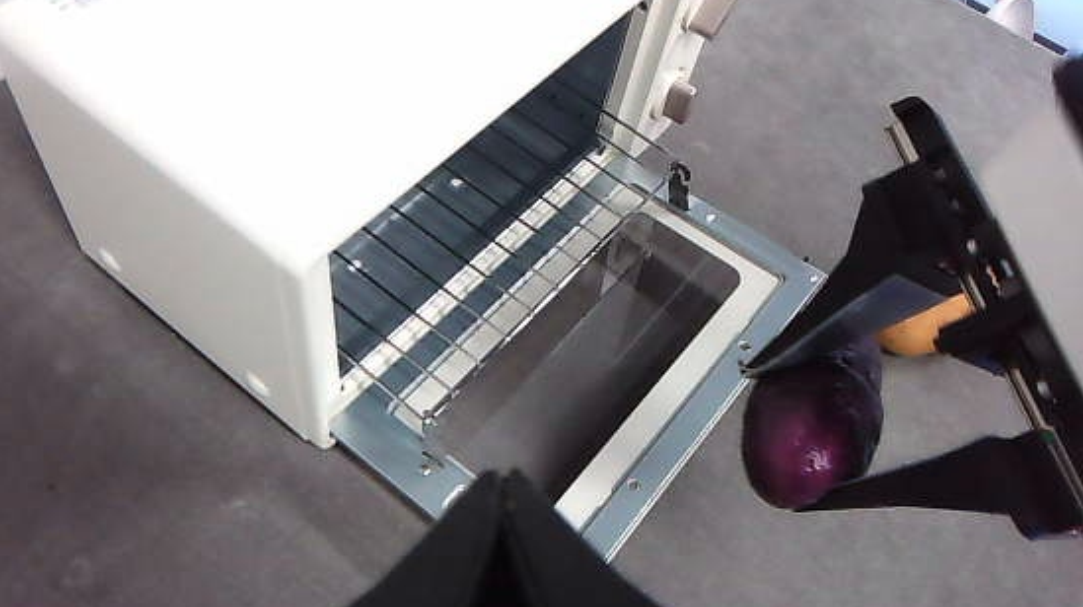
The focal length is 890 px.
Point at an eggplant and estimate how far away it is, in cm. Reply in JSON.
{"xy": [815, 426], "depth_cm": 30.6}
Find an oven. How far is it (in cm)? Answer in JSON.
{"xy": [290, 24], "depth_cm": 41.6}
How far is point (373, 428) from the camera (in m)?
0.490
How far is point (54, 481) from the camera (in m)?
0.498
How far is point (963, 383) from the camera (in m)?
0.596
